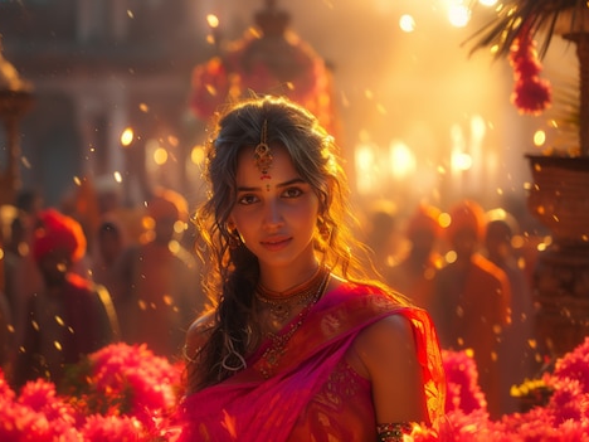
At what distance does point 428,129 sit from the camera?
1564 inches

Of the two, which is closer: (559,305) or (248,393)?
(248,393)

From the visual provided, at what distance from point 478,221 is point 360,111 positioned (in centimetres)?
2761

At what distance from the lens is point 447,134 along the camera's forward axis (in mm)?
39335

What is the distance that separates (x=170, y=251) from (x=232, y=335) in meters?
6.08

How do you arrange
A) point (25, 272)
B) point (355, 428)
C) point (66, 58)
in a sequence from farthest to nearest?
point (66, 58) > point (25, 272) > point (355, 428)

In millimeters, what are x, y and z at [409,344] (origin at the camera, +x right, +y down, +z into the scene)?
(315, 337, 3652)

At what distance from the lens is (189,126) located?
3013cm

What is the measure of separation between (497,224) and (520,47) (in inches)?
137

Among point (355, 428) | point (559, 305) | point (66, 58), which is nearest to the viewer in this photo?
point (355, 428)

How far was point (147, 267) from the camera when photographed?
989cm

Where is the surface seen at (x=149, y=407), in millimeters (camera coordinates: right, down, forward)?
(-527, 675, 4830)

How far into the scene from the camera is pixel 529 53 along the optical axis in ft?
20.8

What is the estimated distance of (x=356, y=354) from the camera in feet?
12.1

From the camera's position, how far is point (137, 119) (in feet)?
116

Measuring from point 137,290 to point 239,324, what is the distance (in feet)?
19.9

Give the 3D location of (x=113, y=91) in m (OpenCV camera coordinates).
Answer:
(-4.71, -3.38, 34.70)

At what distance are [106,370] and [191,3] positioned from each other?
109 feet

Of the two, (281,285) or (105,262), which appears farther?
(105,262)

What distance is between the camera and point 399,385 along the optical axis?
3.59 meters

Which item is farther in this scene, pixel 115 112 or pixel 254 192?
pixel 115 112

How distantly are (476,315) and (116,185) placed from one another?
28.9 ft

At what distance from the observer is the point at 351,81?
35.7 m
